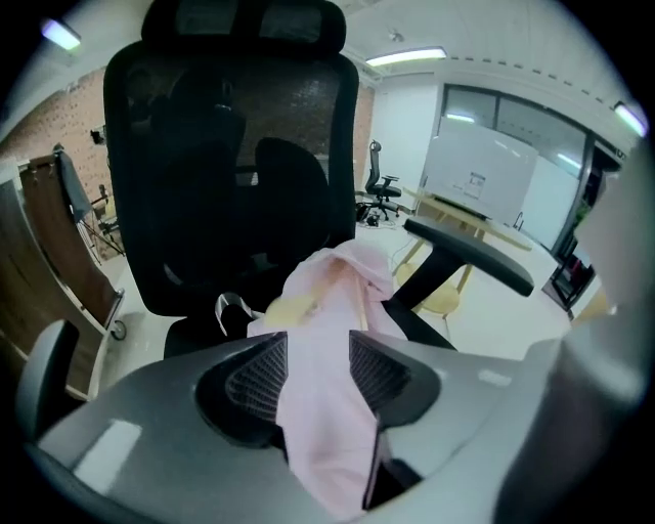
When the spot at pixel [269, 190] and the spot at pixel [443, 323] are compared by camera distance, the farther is the spot at pixel [443, 323].
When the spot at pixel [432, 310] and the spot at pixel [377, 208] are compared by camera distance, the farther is the spot at pixel [377, 208].
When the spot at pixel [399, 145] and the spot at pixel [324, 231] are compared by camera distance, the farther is the spot at pixel [399, 145].
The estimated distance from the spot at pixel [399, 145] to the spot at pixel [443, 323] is 3.016m.
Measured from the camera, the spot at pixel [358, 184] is 3.245m away.
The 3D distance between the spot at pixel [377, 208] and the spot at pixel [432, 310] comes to 2.085m.
